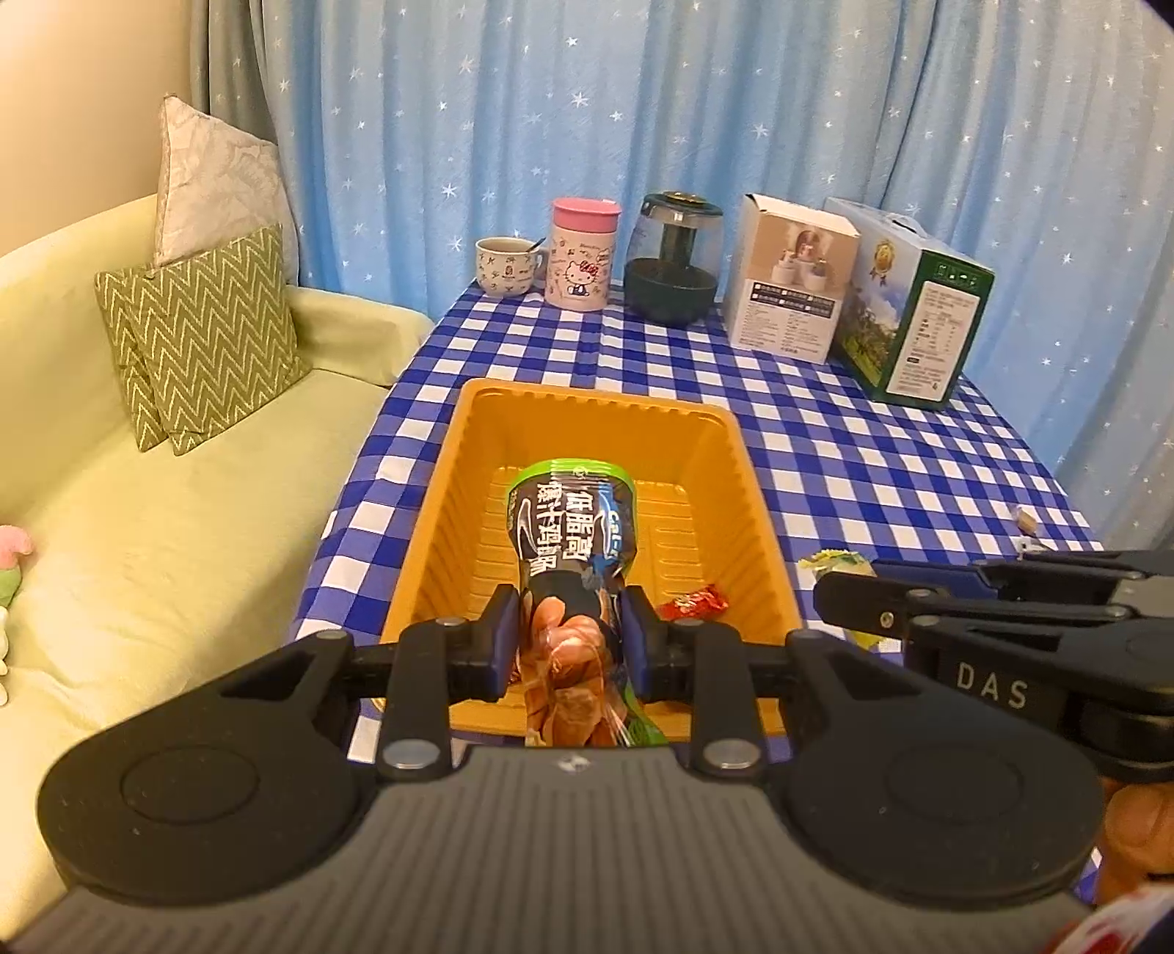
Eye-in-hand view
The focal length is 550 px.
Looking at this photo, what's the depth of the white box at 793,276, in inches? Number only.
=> 24
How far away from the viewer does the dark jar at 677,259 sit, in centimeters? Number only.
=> 68
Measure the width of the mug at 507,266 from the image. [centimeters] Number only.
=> 8
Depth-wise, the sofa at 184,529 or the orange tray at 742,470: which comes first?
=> orange tray
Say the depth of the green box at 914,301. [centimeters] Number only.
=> 52
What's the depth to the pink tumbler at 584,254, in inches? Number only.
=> 26
